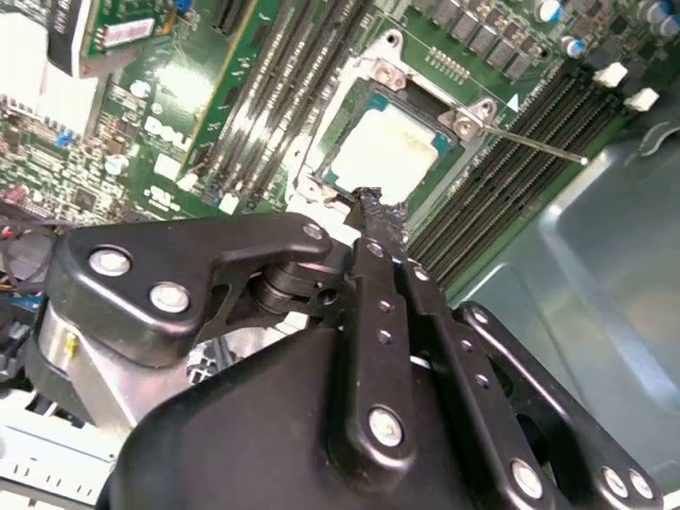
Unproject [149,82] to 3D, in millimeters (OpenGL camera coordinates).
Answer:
(-92, 83, -204)

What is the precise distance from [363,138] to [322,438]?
0.166 m

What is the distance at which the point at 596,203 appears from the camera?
0.672 feet

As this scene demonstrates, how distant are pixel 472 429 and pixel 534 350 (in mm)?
138

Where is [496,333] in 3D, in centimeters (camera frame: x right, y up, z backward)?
(4.3, -2.2, -11.4)

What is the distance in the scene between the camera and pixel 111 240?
2.90 inches

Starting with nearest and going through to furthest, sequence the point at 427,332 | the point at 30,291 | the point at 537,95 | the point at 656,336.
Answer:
1. the point at 427,332
2. the point at 656,336
3. the point at 537,95
4. the point at 30,291

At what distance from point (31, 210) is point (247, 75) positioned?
0.157 m

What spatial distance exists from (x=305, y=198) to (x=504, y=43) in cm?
11.8

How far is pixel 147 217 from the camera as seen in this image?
0.247 m

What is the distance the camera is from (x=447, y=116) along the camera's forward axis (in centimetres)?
20.3

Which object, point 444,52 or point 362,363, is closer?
point 362,363

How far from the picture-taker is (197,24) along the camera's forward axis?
189 mm

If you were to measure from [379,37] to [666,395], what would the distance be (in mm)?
175

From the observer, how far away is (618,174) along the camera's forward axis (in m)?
0.201

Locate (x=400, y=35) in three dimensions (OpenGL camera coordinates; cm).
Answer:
(2.7, 9.6, -18.6)

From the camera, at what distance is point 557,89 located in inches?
7.65

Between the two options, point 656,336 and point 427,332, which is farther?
point 656,336

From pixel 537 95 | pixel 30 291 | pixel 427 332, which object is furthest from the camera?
pixel 30 291

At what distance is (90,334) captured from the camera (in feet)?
0.224

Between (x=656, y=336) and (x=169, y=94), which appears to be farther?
(x=169, y=94)

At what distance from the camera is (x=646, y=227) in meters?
0.174

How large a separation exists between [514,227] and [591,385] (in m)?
0.101
